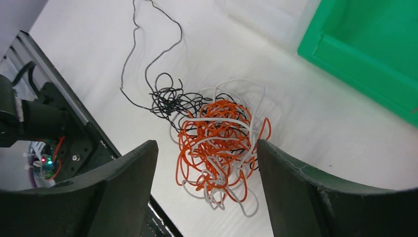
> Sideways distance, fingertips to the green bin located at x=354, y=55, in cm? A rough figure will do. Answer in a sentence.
In the left-right direction, the green bin located at x=354, y=55 is displaced from the claw by 12 cm right.
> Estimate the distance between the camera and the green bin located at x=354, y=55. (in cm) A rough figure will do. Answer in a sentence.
The z-distance from the camera to the green bin located at x=354, y=55 is 18 cm.
